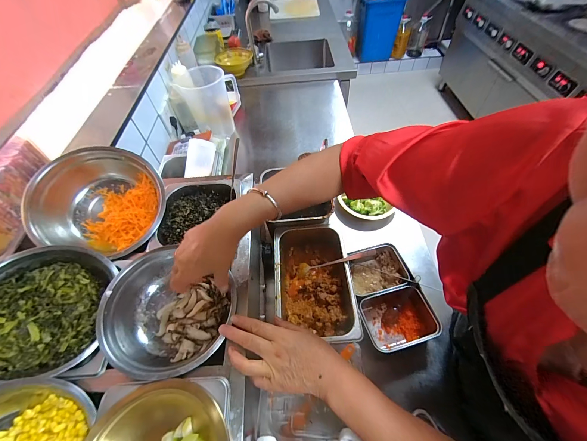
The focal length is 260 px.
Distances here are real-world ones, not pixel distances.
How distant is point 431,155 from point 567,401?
0.792 feet

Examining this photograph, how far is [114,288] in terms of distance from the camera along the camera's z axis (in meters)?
0.38

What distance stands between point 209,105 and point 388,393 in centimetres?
102.8

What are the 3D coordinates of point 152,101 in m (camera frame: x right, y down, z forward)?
(-0.481, -0.406, 0.878)

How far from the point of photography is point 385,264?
64.0 cm

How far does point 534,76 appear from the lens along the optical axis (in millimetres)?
1448

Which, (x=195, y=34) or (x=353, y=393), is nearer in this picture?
(x=353, y=393)

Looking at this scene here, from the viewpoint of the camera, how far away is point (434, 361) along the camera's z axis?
523 millimetres

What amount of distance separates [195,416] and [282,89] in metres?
1.28

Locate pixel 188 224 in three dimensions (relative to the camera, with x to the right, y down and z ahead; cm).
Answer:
(-20.6, 0.8, 50.4)

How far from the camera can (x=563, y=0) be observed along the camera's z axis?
1.49m

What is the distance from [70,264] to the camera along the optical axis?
16.36 inches

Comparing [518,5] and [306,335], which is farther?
[518,5]

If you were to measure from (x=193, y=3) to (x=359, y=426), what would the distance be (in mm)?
1840

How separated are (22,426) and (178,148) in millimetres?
782

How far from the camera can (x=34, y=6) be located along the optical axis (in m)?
0.53

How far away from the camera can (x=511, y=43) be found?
62.28 inches

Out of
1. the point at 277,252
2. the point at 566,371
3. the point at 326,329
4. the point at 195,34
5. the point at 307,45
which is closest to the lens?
the point at 566,371

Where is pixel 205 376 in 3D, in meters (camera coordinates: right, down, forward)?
(-0.116, 0.206, 0.341)

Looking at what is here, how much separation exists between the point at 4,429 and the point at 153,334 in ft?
0.60

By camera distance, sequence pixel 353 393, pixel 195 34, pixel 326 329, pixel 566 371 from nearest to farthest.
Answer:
pixel 566 371 < pixel 353 393 < pixel 326 329 < pixel 195 34

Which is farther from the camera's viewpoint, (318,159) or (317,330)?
(317,330)

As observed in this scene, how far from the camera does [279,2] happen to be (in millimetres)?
1719
